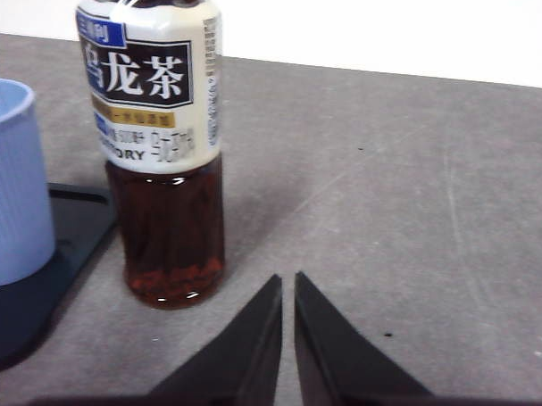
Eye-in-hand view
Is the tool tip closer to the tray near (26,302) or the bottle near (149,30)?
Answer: the bottle
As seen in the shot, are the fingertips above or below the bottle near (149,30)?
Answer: below
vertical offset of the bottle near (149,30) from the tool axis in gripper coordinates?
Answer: up by 73 mm
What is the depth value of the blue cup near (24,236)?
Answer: 237 mm
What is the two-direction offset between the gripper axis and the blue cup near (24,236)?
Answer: left by 154 mm, down by 39 mm
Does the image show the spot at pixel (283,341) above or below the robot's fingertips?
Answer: below
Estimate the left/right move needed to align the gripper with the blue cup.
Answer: left by 154 mm
